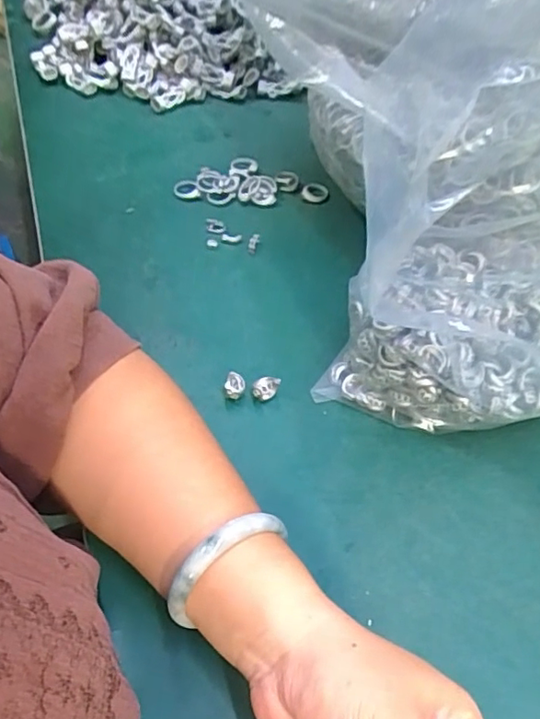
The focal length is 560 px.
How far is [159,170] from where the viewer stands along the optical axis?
541 millimetres

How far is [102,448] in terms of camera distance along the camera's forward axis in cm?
26.1

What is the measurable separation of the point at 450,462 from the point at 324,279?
0.176 m

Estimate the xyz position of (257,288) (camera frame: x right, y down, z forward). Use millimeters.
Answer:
(-12, -43, 452)

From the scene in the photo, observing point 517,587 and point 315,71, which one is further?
point 315,71

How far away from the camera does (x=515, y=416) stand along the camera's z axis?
337mm

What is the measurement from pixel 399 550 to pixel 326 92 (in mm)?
305

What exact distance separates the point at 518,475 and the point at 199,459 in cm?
21.2

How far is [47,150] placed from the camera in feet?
1.850

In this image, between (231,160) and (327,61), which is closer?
(327,61)

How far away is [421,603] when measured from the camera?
29.1 cm

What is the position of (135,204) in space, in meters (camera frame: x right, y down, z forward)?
(-0.115, -0.116, 0.509)

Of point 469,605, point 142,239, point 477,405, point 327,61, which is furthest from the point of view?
point 142,239

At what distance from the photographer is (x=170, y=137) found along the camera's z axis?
576mm

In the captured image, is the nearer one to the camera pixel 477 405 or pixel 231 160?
pixel 477 405

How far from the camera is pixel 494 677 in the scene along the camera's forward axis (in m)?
0.265

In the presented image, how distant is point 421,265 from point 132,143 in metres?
0.316

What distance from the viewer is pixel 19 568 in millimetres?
178

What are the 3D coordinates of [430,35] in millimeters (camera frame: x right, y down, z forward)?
(88, -170, 382)

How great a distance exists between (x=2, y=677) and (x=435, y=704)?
153 mm

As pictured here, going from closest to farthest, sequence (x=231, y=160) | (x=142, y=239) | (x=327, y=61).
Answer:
(x=327, y=61) → (x=142, y=239) → (x=231, y=160)

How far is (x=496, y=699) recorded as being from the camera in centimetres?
25.8

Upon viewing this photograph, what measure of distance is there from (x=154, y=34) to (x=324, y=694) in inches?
24.49
